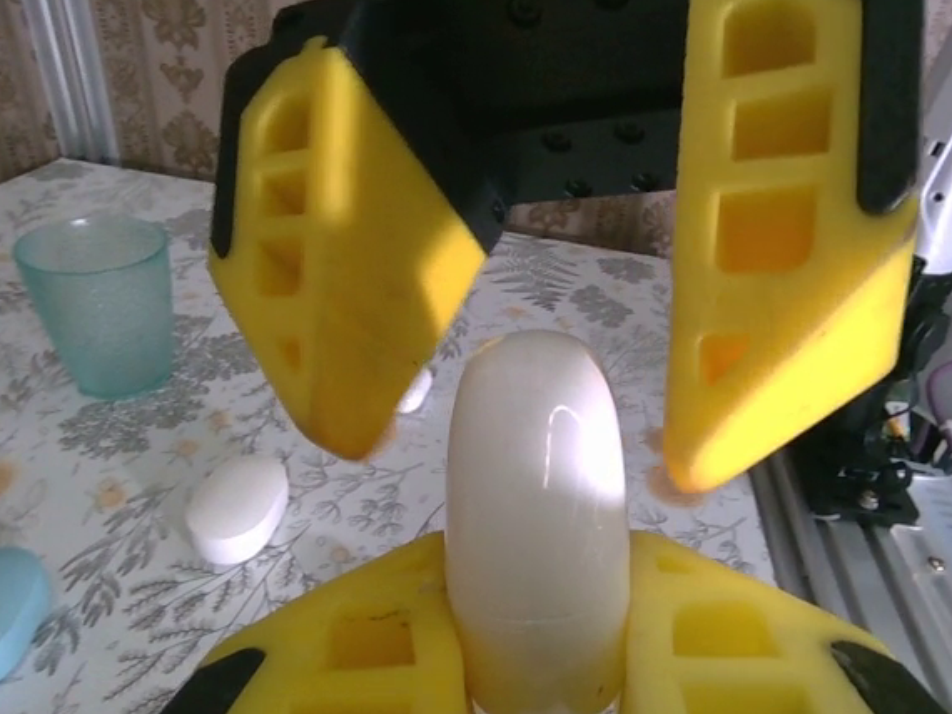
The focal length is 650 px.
Operator: Could you estimate how far the white pebble-shaped charging case near (538, 433) is from the camera, in centimeters?
Robot: Approximately 6.7 cm
Operator: Find the depth of the teal cup near (99, 300). I need it in centimeters.
Robot: Approximately 36.0 cm
